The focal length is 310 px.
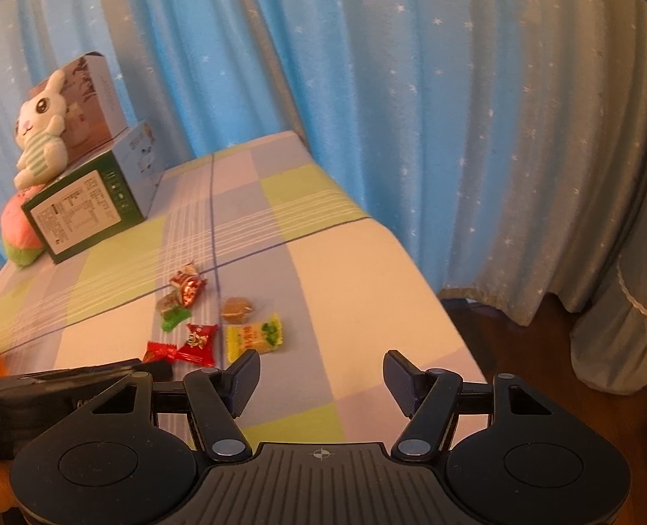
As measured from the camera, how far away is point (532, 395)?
67 millimetres

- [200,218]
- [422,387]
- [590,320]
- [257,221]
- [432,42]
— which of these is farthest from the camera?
[590,320]

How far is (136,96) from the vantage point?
520 mm

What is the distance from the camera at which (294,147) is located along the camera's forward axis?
0.532 metres

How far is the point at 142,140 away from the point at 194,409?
0.584 meters

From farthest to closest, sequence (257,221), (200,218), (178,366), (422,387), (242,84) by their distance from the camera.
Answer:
1. (242,84)
2. (200,218)
3. (257,221)
4. (178,366)
5. (422,387)

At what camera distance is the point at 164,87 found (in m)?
0.531

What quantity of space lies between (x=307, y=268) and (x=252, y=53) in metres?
0.522

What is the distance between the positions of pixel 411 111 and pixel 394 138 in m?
0.082

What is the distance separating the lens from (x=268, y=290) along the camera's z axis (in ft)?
0.896

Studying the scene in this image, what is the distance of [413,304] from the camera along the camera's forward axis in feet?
0.774

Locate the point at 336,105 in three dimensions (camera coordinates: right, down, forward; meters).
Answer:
(0.030, -0.355, 0.656)

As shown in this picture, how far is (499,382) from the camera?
0.254 ft

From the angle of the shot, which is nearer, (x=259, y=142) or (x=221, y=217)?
(x=221, y=217)

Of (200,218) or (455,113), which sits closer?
(200,218)

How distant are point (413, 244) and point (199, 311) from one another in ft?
2.288

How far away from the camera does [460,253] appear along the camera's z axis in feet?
3.149

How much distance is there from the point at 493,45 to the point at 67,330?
914mm

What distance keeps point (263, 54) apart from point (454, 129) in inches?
18.35

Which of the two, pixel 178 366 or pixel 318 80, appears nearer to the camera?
pixel 178 366

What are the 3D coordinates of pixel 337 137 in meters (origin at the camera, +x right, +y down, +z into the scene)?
(0.033, -0.295, 0.709)

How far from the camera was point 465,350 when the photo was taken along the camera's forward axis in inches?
7.76

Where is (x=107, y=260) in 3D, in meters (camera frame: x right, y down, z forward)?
(-0.300, -0.006, 0.368)
